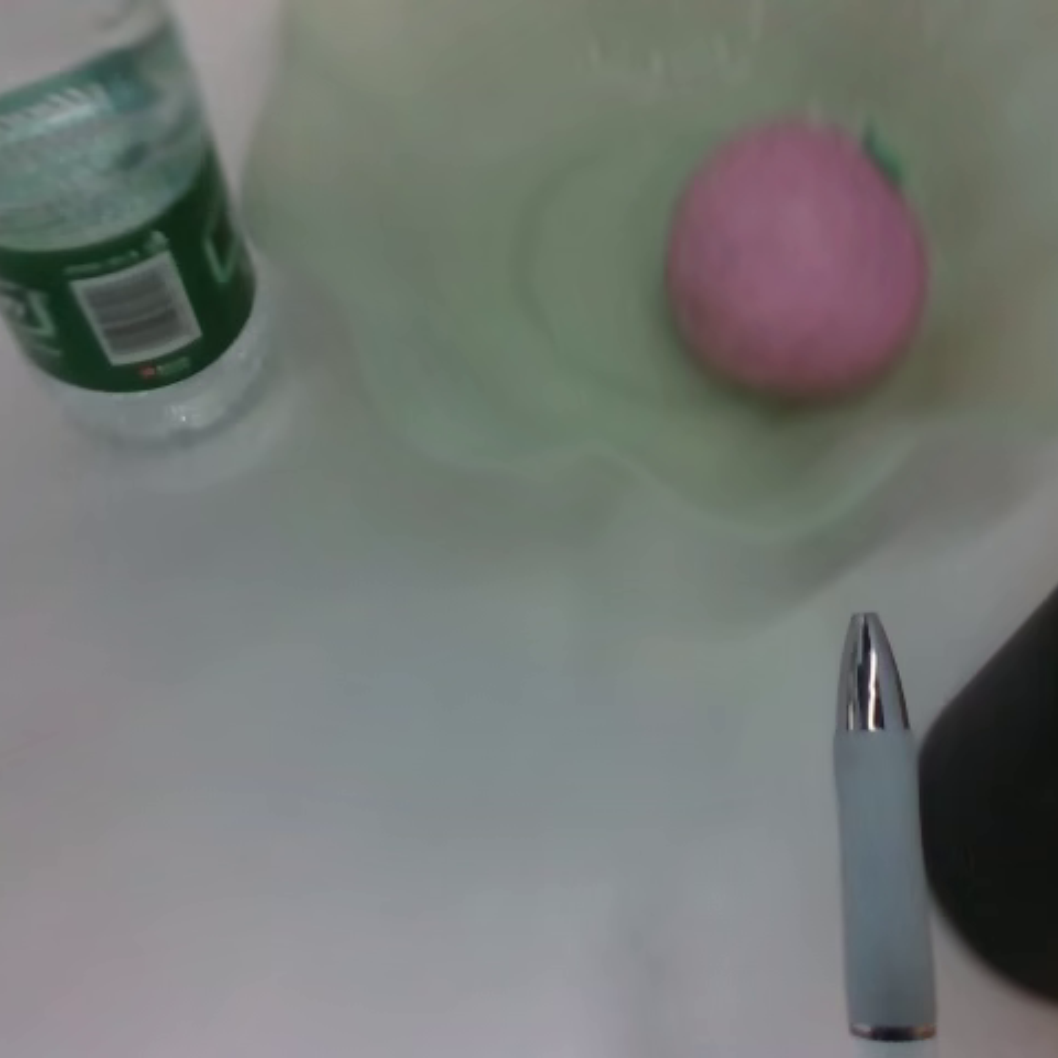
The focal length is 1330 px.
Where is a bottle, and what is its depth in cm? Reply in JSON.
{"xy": [93, 221], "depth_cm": 26.5}
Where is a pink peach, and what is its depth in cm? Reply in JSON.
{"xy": [796, 252], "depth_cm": 30.7}
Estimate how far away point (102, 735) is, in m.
0.31
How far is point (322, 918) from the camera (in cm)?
29.2
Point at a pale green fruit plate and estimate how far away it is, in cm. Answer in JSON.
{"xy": [446, 331], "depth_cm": 34.0}
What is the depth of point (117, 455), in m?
0.34
